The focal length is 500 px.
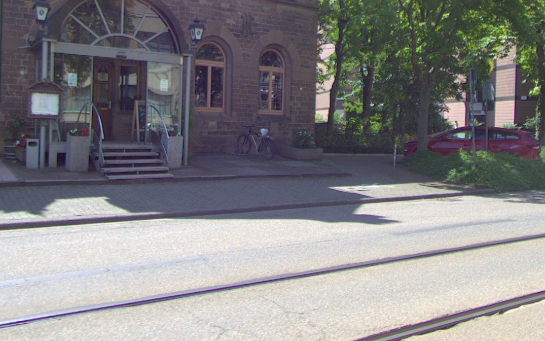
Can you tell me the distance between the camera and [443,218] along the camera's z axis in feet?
28.0

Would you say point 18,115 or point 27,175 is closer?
point 27,175

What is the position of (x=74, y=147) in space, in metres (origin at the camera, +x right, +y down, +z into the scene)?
(-4.42, -0.47, 10.78)

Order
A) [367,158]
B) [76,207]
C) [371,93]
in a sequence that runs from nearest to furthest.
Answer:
[76,207] < [367,158] < [371,93]

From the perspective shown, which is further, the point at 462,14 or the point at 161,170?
the point at 462,14

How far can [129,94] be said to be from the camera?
47.7 feet

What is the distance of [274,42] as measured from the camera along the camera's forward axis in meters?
17.6

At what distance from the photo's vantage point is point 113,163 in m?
11.9

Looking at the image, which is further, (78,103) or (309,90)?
(309,90)

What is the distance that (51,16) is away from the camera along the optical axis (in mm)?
10681

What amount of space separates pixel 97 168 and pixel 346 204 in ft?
17.6

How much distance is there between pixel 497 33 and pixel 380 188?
38.4 ft

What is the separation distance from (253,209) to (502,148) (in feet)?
35.7

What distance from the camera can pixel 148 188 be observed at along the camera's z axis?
10.1m

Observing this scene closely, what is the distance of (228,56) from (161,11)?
452cm

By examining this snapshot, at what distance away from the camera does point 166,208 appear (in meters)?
8.59

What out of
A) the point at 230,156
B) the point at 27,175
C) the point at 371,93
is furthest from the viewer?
the point at 371,93

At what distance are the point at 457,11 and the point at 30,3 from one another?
41.5 ft

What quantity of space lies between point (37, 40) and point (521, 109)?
4477 cm

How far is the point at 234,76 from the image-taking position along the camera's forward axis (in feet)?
54.7

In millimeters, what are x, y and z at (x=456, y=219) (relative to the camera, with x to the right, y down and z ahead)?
(2926, 743, 8487)

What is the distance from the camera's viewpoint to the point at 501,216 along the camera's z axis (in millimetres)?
8956

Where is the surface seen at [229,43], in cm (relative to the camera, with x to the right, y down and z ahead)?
(-147, -409, 1645)
